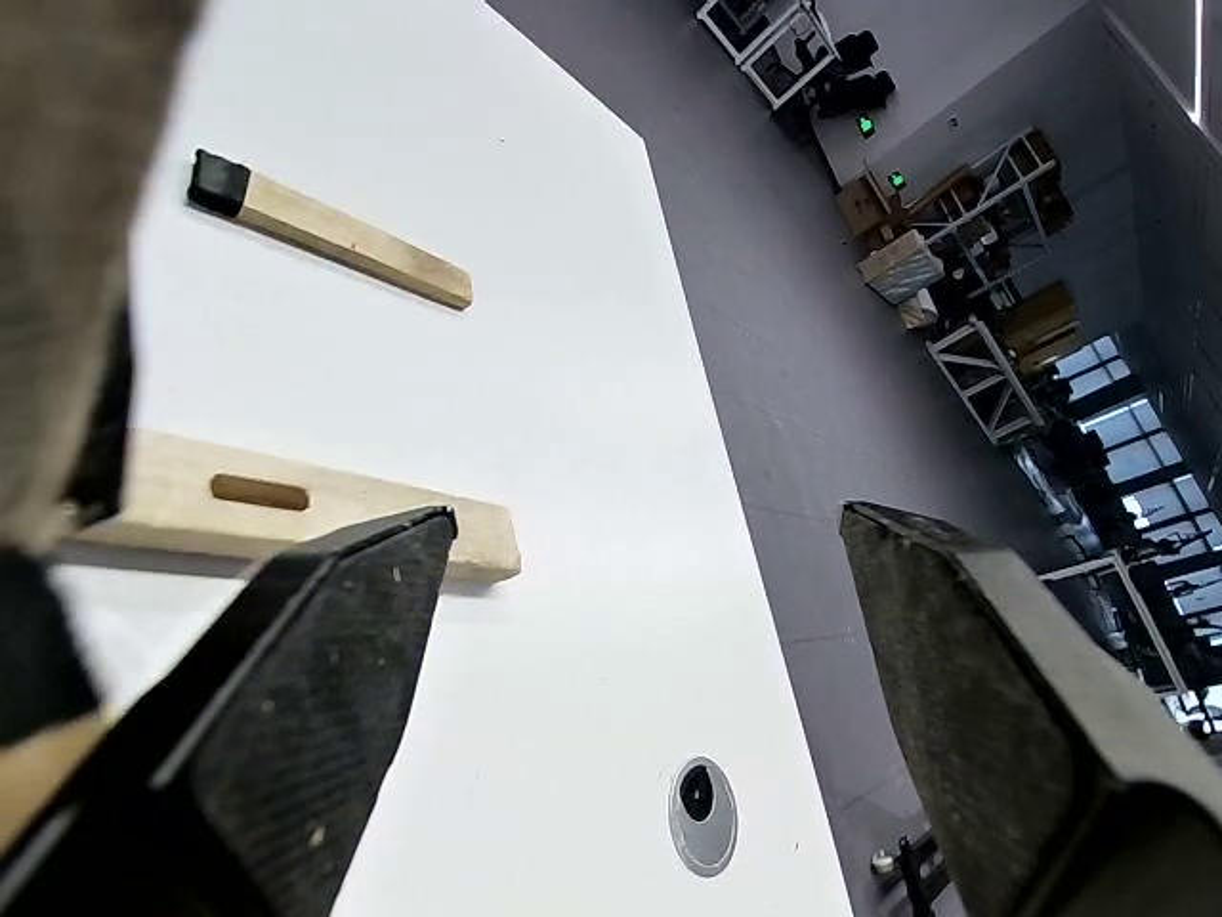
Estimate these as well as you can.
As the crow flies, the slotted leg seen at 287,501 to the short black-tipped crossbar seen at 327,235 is 15.5 centimeters.
